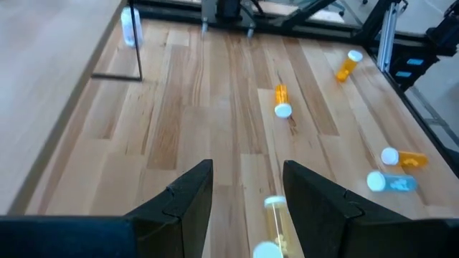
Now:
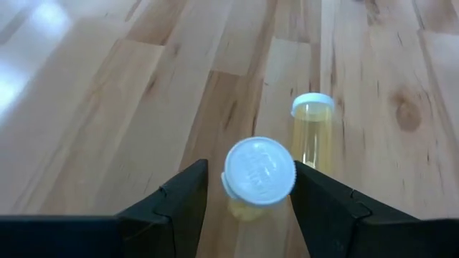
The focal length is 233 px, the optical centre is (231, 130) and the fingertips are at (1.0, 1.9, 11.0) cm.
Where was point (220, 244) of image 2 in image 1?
out of view
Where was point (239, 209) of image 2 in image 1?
out of view
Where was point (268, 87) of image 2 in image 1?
[247, 190]
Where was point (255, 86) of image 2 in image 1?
[239, 191]
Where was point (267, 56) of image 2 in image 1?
[240, 167]
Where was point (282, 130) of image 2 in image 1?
[262, 219]
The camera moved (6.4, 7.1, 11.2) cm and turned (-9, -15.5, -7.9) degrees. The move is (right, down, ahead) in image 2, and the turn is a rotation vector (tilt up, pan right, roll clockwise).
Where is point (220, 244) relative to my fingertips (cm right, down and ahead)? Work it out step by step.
In image 1: out of view, so can't triangulate
Estimated depth ≈ 12.7 cm
Right of the camera = (x - centre x) * depth / focal length = (220 - 231) * 12.7 / 233 = -0.6 cm
Down from the camera = (y - centre y) * depth / focal length = (244 - 130) * 12.7 / 233 = 6.2 cm
Offset = (right, down, depth) - fingertips = (-0.6, 6.2, 12.7) - (1.0, 1.9, 11.0) = (-1.6, 4.3, 1.7) cm
Between the fingers? no
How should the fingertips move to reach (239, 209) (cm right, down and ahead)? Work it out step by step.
In image 1: out of view, so can't triangulate
Estimated depth ≈ 13.6 cm
Right of the camera = (x - centre x) * depth / focal length = (239 - 231) * 13.6 / 233 = 0.5 cm
Down from the camera = (y - centre y) * depth / focal length = (209 - 130) * 13.6 / 233 = 4.6 cm
Offset = (right, down, depth) - fingertips = (0.5, 4.6, 13.6) - (1.0, 1.9, 11.0) = (-0.5, 2.7, 2.6) cm
Between the fingers? no
